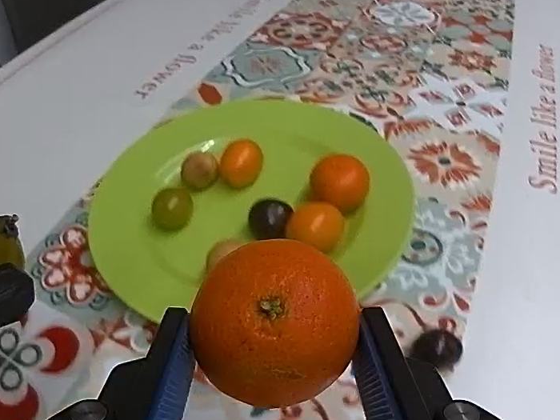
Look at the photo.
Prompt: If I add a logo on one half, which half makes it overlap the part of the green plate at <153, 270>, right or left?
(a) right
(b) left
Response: b

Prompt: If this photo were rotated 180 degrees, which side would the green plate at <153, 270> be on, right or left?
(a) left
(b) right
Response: b

